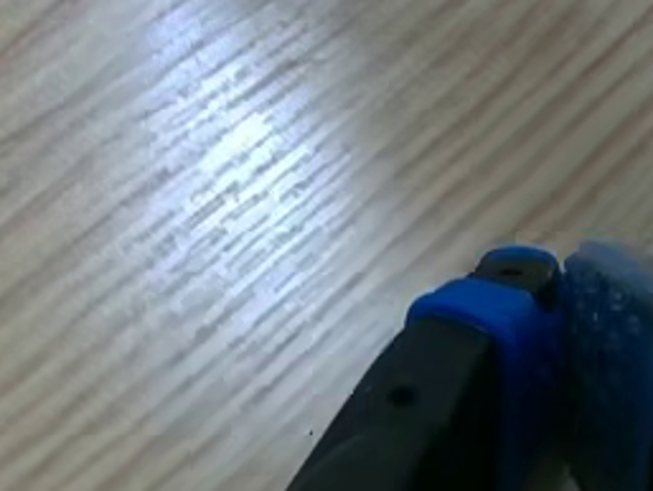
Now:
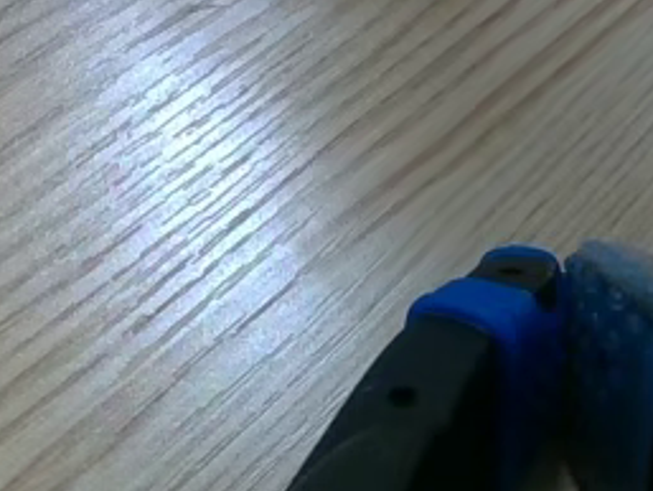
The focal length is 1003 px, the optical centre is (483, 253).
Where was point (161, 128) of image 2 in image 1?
[267, 190]
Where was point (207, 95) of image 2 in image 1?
[311, 156]
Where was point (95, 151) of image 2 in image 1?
[202, 216]
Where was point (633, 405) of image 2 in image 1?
on the gripper
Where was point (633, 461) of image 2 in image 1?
on the gripper
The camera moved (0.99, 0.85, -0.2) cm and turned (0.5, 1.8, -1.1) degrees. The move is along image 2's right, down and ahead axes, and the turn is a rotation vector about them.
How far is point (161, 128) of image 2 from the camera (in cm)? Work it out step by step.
Match in image 1: (267, 190)
Lens distortion: small
Corrected for the turn = (267, 190) rotated by (-0.5, -1.8, 1.1) degrees = (235, 194)
Disparity in x = 235 - 161 = 74 px
Pixels from centre = 235 - 483 = -248 px
Depth = (focal length * move right - pixels from centre * move ahead) / disparity = (1003 * 0.99 - (-248) * (-0.2)) / 74 = (992.97 - 49.6) / 74 = 943.37 / 74 = 12.7 cm
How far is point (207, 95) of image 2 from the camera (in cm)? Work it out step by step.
Match in image 1: (311, 156)
Lens distortion: small
Corrected for the turn = (311, 156) rotated by (-0.5, -1.8, 1.1) degrees = (280, 161)
Disparity in x = 280 - 207 = 73 px
Pixels from centre = 280 - 483 = -203 px
Depth = (focal length * move right - pixels from centre * move ahead) / disparity = (1003 * 0.99 - (-203) * (-0.2)) / 73 = (992.97 - 40.6) / 73 = 952.37 / 73 = 13.0 cm
